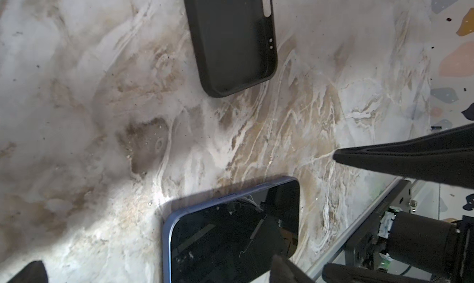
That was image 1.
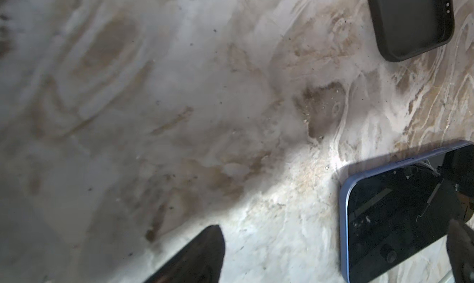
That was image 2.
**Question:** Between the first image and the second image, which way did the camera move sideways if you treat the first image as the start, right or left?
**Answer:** left

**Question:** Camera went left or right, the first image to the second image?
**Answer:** left

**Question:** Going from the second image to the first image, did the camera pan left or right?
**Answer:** right

